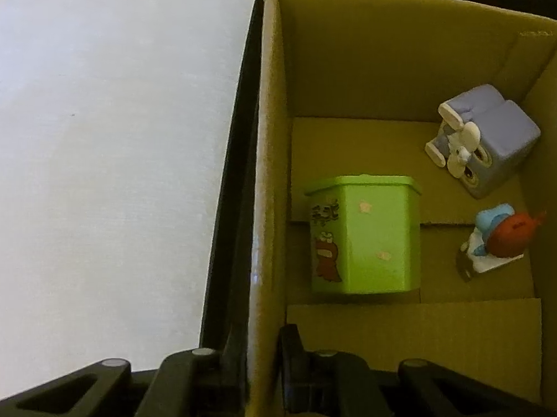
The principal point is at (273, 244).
What is the position of the lavender block toy expressed in the camera frame? Axes: x right, y down, z forward. Answer in centimeters. [10.7, -4.9, 17.7]
